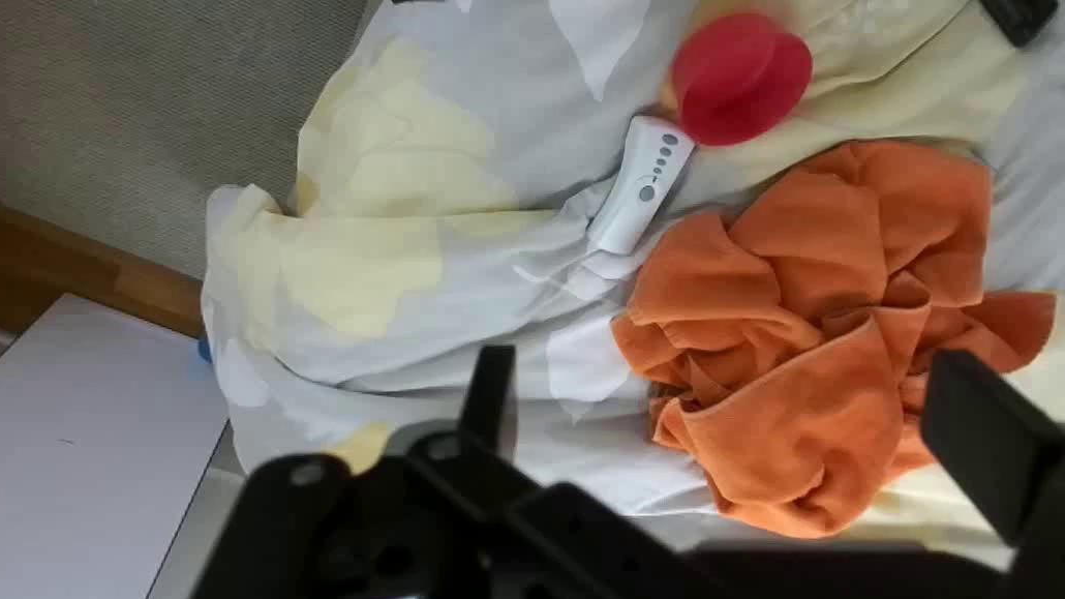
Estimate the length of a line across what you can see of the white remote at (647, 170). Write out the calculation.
Physical size ≈ 13.0 cm
Edge pixels: (615, 252), (667, 121)
Apparent size = sqrt((667 - 615)^2 + (252 - 121)^2) = 141 px
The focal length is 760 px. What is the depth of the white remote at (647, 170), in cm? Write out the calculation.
Depth = focal length * physical size / apparent size = 760 * 13.0 / 141 = 70.1 cm
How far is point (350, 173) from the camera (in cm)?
67.8
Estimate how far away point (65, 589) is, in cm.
98.3
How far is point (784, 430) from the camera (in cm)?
73.0
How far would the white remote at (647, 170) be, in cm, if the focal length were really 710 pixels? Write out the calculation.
Depth = focal length * physical size / apparent size = 710 * 13.0 / 141 = 65.5 cm
